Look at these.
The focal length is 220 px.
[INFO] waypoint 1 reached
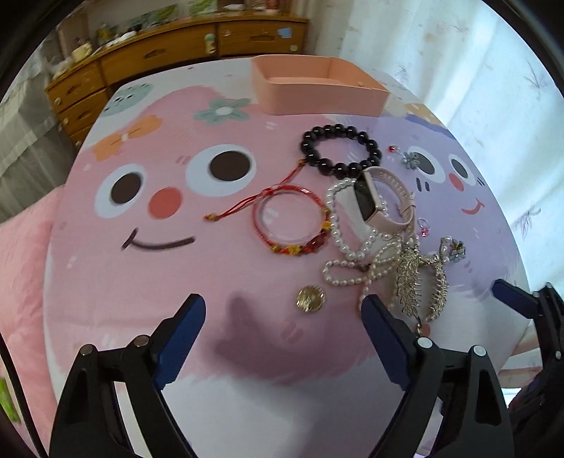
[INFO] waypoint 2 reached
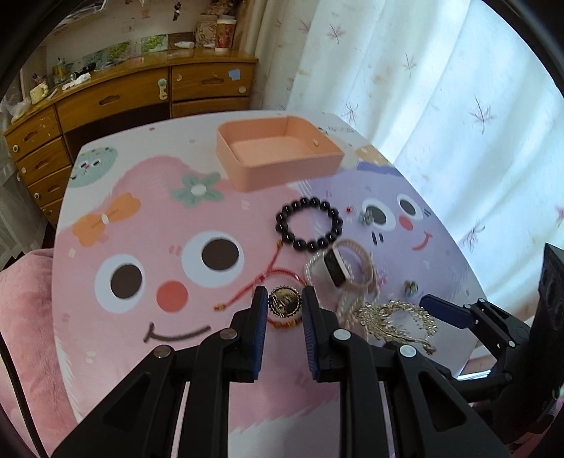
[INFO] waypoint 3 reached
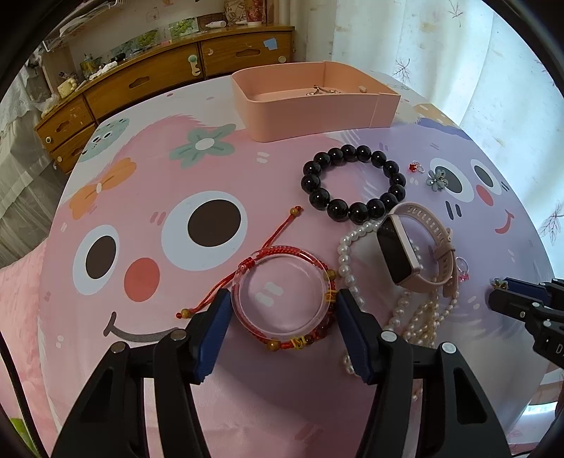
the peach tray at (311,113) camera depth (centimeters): 18.2
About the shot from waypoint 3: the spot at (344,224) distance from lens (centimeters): 15.2
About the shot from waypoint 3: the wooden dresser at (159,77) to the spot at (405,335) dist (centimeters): 92.5
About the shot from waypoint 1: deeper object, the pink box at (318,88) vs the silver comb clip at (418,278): pink box
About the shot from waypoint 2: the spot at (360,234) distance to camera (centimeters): 29.2
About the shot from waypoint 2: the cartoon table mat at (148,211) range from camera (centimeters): 23.7
